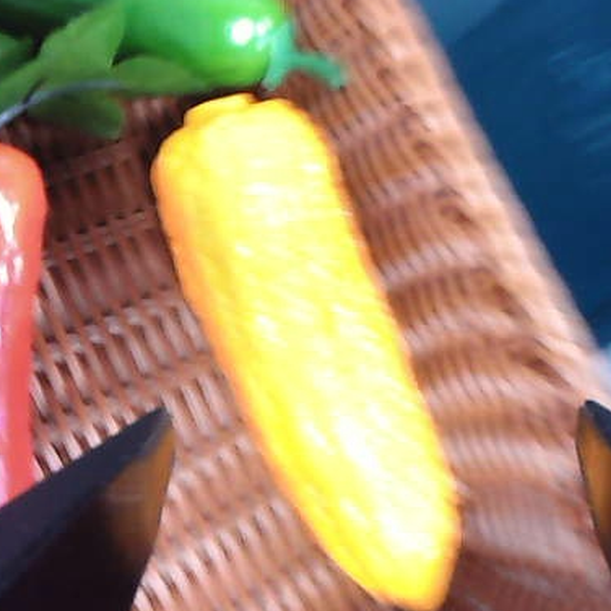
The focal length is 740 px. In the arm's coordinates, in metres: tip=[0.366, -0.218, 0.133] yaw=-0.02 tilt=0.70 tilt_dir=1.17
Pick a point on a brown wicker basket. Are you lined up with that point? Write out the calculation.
Brown wicker basket: at (480, 298)
Going straight down, the gripper lands at: (311, 436)
Error right in the image: about 0.045 m
Error up in the image: about 0.036 m
Image right, in the arm's axes = (cos(yaw), sin(yaw)) = (cos(-0.02), sin(-0.02)) = (1.000, -0.020)
Image up, in the arm's axes = (-sin(yaw), cos(yaw)) = (0.020, 1.000)
Move = error right * image right + error up * image up = 0.045 * (1.000, -0.020) + 0.036 * (0.020, 1.000) = (0.046, 0.035) m
Target = tip + move = (0.366, -0.218) + (0.046, 0.035) = (0.412, -0.183) m
Length of the move = sqrt(0.046^2 + 0.035^2) = 0.058 m
Lined up (within 0.02 m)? 0.058 >= 0.02, so no
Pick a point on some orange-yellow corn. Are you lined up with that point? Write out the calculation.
Orange-yellow corn: at (309, 363)
Going straight down, the gripper lands at: (311, 436)
Error right in the image: about -0.001 m
Error up in the image: about 0.017 m
Image right, in the arm's axes = (cos(yaw), sin(yaw)) = (cos(-0.02), sin(-0.02)) = (1.000, -0.020)
Image up, in the arm's axes = (-sin(yaw), cos(yaw)) = (0.020, 1.000)
Move = error right * image right + error up * image up = -0.001 * (1.000, -0.020) + 0.017 * (0.020, 1.000) = (-0.001, 0.017) m
Target = tip + move = (0.366, -0.218) + (-0.001, 0.017) = (0.365, -0.201) m
Length of the move = sqrt((-0.001)^2 + 0.017^2) = 0.017 m
Lined up (within 0.02 m)? 0.017 < 0.02, so yes
